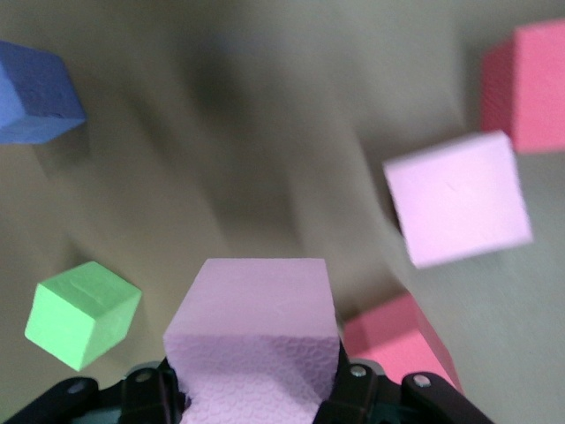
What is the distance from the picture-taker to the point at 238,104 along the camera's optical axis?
0.264 meters

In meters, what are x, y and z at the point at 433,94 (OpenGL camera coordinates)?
(0.101, 0.080, -0.230)

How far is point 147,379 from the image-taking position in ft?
0.362

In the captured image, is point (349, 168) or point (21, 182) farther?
point (21, 182)

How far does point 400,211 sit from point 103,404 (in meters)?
0.163

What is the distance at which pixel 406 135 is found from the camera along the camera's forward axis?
23.9cm

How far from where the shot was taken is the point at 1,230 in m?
0.356

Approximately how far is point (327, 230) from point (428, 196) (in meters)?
0.094

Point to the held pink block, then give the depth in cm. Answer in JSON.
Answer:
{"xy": [252, 328], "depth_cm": 11.3}

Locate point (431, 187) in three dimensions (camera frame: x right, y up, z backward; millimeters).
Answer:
(81, 14, -187)

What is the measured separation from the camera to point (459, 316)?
255mm

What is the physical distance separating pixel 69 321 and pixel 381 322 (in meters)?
0.242

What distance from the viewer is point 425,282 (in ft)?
0.842

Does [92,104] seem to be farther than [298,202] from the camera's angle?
Yes

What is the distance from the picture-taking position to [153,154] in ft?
0.957

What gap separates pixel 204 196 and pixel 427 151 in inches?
6.97

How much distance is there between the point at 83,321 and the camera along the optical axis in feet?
0.875

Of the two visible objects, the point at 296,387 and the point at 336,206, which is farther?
the point at 336,206
